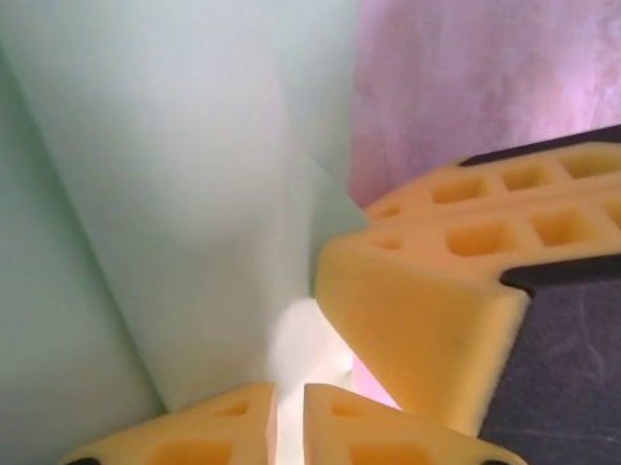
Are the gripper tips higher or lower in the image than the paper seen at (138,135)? lower
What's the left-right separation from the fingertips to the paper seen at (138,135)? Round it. left: 0.02m
